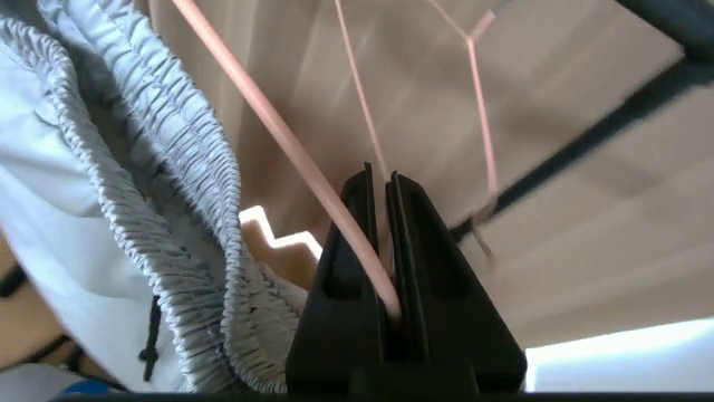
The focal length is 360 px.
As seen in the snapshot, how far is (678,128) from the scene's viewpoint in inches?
24.74

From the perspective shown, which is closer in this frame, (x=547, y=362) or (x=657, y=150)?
(x=657, y=150)

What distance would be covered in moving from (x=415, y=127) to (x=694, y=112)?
467 millimetres

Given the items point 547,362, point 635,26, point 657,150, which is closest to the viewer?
point 635,26

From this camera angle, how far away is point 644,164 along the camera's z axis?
0.702 meters

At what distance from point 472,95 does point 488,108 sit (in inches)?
1.71

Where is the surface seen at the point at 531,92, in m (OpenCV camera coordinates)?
(0.307, -0.190, 0.628)

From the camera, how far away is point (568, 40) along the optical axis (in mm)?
532

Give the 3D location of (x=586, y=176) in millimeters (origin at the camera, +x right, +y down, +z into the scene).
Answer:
(494, -52, 771)

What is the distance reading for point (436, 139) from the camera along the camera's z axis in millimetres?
776

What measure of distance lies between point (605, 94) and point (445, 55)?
0.900ft

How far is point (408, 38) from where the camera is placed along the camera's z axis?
597mm

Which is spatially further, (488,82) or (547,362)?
(547,362)

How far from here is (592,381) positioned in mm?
1024

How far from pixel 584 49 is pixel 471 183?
14.75 inches

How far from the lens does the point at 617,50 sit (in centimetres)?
53.1

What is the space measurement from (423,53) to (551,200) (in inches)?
19.04

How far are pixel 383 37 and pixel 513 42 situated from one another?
206mm

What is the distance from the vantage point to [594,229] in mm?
823

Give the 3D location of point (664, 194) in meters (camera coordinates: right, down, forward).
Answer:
(0.622, -0.014, 0.723)

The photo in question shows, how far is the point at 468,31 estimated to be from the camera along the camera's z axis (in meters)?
0.561

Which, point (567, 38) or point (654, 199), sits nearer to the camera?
point (567, 38)

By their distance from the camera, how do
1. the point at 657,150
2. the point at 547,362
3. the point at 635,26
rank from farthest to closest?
the point at 547,362 > the point at 657,150 > the point at 635,26
